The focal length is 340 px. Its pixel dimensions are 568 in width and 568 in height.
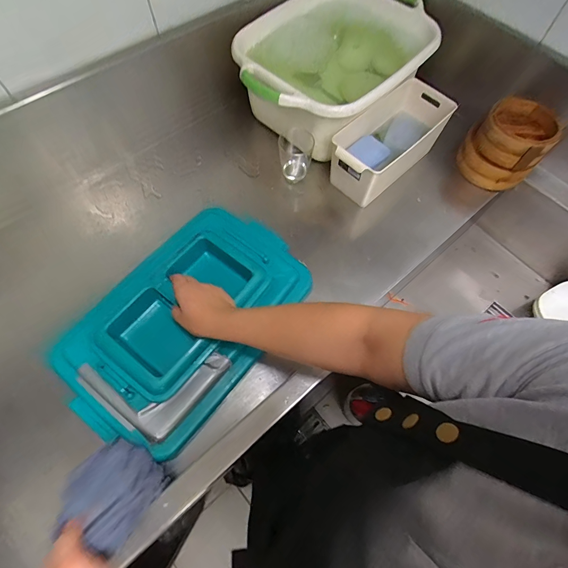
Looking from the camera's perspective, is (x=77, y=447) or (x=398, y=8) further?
(x=398, y=8)

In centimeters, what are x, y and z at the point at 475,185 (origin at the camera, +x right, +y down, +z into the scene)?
(46.8, -24.0, 82.6)

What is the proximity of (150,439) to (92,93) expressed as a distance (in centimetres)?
68.5

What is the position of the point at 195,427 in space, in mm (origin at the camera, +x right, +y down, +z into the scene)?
(-143, 231, 547)

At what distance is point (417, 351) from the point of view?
12.57 inches

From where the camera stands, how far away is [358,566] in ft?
0.732

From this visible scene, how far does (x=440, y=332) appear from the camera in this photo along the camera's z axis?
31.8 cm

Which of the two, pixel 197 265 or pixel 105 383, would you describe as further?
pixel 197 265

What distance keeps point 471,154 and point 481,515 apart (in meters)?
0.804

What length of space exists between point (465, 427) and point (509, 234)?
0.893 meters

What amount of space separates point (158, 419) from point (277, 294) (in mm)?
279

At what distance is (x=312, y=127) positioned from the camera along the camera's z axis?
71.5cm

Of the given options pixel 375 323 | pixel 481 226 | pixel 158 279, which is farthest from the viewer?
pixel 481 226

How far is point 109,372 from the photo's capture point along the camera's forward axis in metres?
0.536

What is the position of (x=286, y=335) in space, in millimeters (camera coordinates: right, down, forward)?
(4, 66, 433)

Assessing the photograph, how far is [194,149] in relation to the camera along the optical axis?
0.814m

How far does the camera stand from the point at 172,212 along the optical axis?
765 millimetres

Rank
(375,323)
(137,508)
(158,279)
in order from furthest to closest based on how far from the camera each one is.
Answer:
(158,279)
(137,508)
(375,323)

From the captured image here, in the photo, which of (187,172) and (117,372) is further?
(187,172)

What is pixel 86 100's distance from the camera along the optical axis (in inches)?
27.57

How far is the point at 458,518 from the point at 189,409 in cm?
43.2

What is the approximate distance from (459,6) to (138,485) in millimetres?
1097

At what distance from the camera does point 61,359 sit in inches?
22.11
